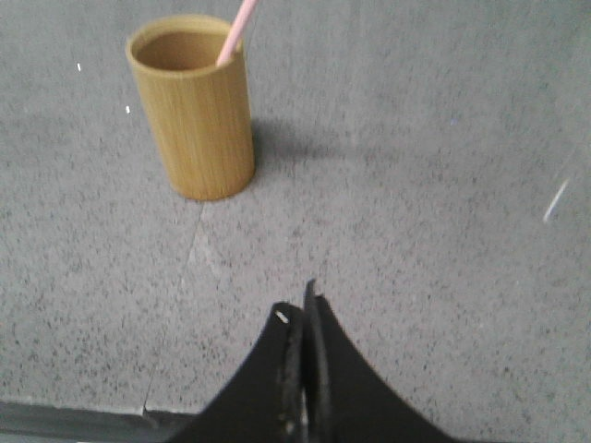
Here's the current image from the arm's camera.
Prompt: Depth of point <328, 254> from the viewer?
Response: 362 mm

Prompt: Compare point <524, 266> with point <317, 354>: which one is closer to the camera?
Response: point <317, 354>

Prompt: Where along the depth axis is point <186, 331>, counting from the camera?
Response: 323 mm

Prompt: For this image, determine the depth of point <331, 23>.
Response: 588 mm

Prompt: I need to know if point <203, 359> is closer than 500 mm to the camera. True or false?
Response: true

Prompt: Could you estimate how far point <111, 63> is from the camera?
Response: 539 mm

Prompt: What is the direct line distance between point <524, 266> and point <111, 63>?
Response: 485 mm

